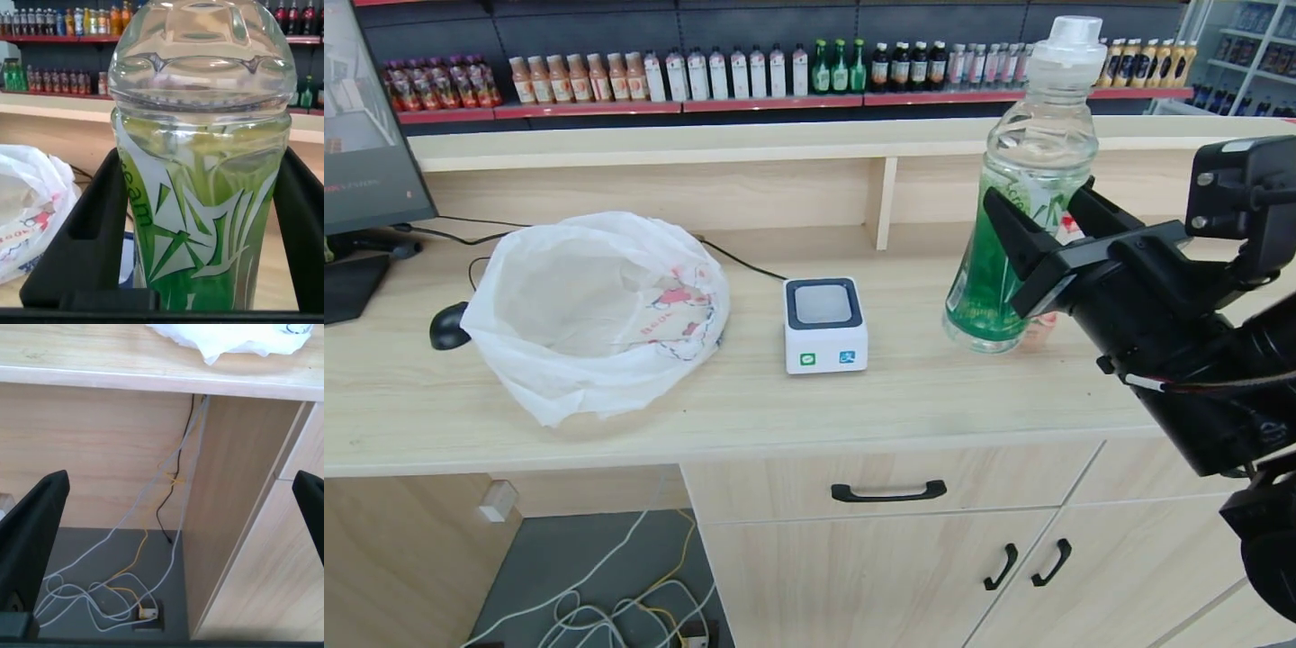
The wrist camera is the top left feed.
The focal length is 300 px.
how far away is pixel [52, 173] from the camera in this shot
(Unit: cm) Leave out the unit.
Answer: 57.3
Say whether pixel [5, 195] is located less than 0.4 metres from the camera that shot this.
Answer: no
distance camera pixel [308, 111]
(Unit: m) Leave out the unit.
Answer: 1.759
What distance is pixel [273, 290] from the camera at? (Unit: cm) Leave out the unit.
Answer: 38.3
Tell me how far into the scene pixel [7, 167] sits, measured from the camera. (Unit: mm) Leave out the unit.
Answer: 575
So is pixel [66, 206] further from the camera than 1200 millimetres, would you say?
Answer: no
